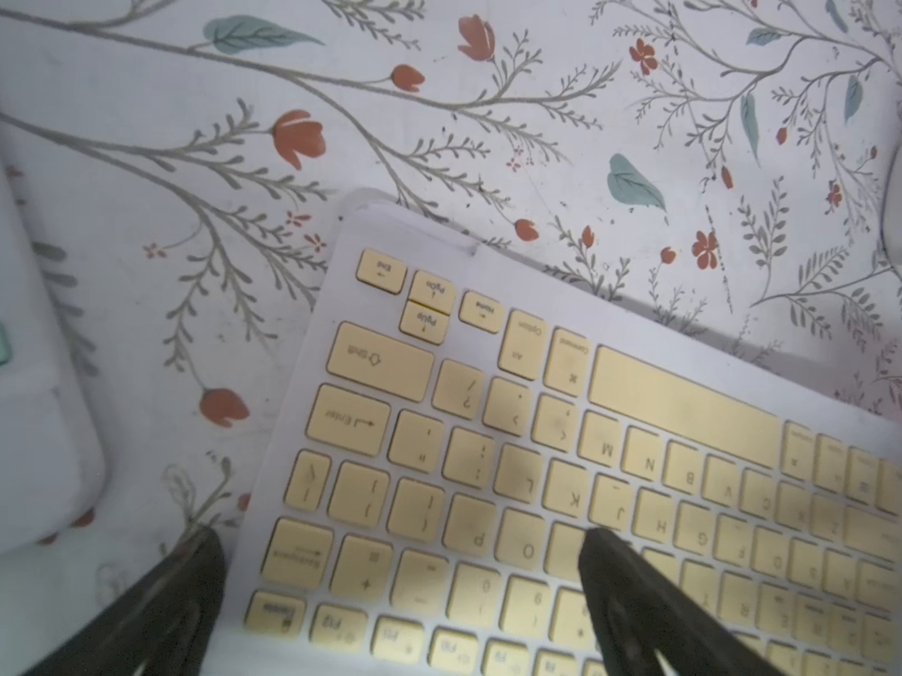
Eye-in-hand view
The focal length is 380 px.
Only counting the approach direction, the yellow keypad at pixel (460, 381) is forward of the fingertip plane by 0.026 meters.
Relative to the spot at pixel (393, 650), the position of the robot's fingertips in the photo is higher.
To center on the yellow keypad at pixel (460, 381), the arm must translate right.
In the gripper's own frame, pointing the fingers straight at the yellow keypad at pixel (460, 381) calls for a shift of 0.012 meters right and 0.030 meters up.
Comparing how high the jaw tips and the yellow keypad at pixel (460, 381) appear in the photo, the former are lower.
